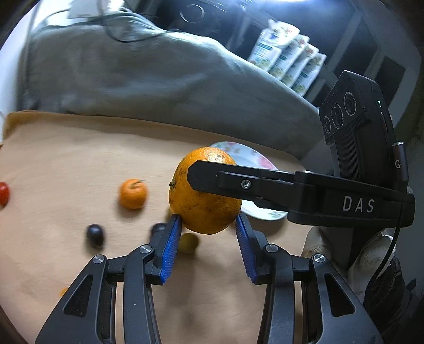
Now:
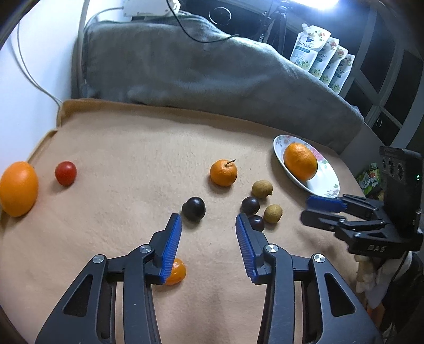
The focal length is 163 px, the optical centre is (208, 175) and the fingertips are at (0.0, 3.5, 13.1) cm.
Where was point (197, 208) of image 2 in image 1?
[94, 236]
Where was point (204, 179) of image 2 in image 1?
[115, 201]
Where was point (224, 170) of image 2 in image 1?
[128, 193]
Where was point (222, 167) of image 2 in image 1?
[127, 189]
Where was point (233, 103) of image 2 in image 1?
[163, 107]
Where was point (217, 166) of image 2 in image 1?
[123, 187]
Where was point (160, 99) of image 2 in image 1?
[88, 107]
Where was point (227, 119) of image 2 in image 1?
[158, 126]
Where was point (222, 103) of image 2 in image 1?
[151, 108]
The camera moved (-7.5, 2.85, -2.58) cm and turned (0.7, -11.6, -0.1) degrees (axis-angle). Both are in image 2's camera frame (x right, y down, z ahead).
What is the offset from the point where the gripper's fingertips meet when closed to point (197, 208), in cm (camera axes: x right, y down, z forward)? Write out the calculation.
Match in image 1: (94, 236)
Lens distortion: too large to triangulate
Depth by eye ≈ 17.2 cm
Right of the camera ≈ -1.3 cm
Down from the camera ≈ 3.4 cm
Offset = (right, down, depth) - fingertips = (-1.3, 3.4, 17.2) - (0.0, 3.5, 13.1) = (-1.3, -0.1, 4.1) cm
Between the fingers? no
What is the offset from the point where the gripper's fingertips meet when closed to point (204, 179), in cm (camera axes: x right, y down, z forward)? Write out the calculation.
Match in image 1: (115, 201)
Lens distortion: too large to triangulate
Depth by eye ≈ 22.8 cm
Right of the camera = (x - centre x) * depth / focal length = (204 - 208) * 22.8 / 163 = -0.6 cm
Down from the camera = (y - centre y) * depth / focal length = (179 - 175) * 22.8 / 163 = 0.6 cm
Offset = (right, down, depth) - fingertips = (-0.6, 0.6, 22.8) - (0.0, 3.5, 13.1) = (-0.6, -2.9, 9.7) cm
Between the fingers? no
